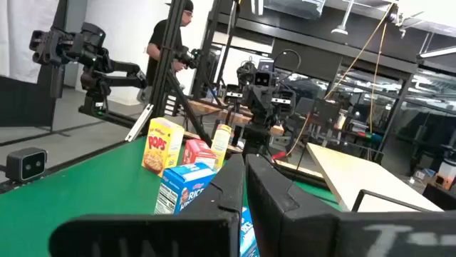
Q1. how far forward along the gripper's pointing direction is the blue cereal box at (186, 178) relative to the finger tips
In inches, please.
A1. 6.5in

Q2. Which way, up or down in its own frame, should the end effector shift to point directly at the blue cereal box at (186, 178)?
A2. down

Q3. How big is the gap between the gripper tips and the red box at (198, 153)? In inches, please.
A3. 11.9in

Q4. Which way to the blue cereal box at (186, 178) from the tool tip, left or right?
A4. left

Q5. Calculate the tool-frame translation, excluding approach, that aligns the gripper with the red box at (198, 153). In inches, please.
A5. 2.3in to the left; 5.1in down

